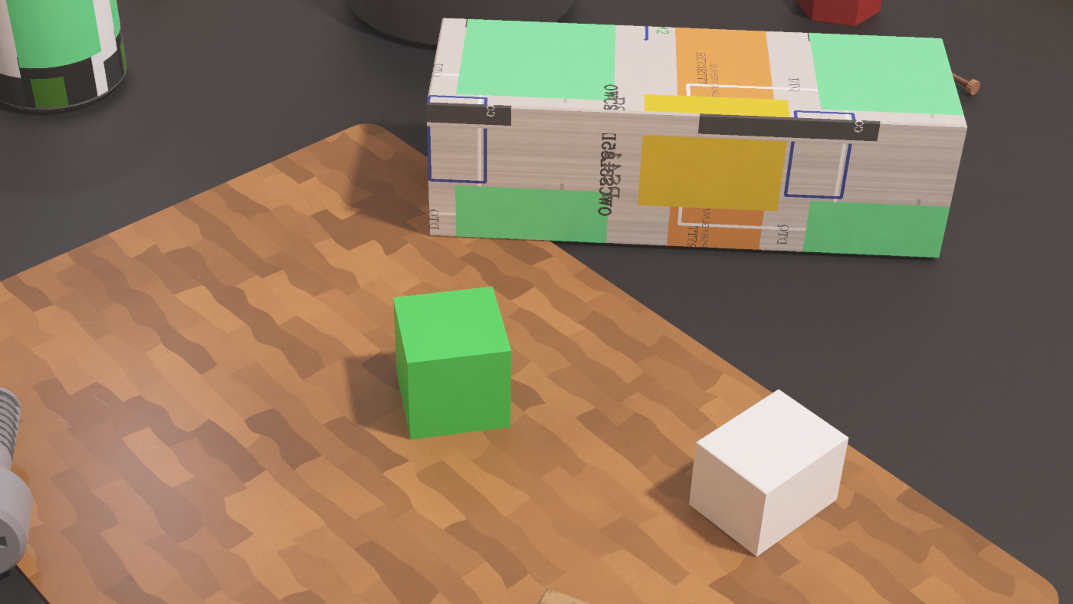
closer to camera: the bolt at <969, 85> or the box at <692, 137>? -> The box.
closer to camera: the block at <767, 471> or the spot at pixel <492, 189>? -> The block at <767, 471>.
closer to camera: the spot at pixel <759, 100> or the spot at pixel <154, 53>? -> The spot at pixel <759, 100>.
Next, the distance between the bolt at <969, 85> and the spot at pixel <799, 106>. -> 0.171m.
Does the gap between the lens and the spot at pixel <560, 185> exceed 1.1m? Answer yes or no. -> No.
